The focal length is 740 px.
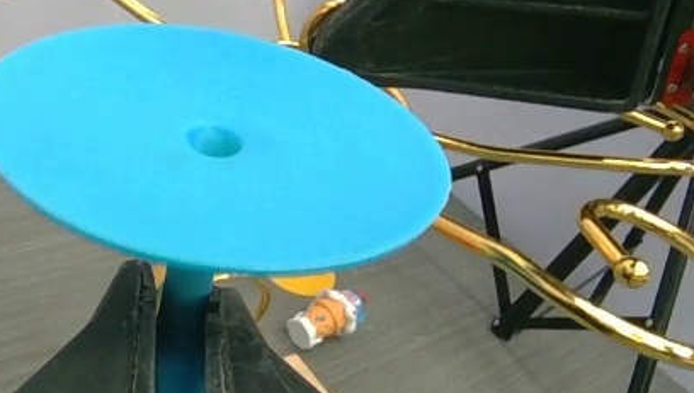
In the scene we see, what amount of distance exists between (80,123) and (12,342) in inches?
17.15

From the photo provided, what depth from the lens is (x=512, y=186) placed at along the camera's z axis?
91.3 cm

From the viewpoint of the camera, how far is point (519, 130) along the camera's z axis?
909 millimetres

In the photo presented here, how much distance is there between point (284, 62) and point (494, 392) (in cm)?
56.1

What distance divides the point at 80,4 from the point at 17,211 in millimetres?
258

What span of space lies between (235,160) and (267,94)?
0.024 meters

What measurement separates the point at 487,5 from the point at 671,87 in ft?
0.161

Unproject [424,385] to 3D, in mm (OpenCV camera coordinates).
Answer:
(60, 156, 624)

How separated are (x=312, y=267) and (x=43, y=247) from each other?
531 mm

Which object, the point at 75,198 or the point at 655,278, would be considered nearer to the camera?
the point at 75,198

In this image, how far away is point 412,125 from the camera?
5.14 inches

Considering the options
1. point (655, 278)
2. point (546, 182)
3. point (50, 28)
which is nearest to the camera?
point (50, 28)

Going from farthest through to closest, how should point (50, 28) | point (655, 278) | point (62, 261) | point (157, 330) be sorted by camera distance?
point (655, 278)
point (50, 28)
point (62, 261)
point (157, 330)

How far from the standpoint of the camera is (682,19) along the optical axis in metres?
0.186

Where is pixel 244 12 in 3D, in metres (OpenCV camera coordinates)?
(-0.129, -0.226, 0.902)

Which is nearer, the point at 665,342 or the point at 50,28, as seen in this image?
the point at 665,342

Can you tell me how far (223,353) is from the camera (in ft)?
0.327

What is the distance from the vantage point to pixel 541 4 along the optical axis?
18.9cm

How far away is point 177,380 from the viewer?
0.390ft

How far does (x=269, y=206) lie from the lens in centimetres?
10.1

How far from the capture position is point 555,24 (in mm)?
193

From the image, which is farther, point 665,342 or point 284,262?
point 665,342

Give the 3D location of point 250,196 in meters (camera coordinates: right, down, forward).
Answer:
(-0.014, 0.000, 0.102)
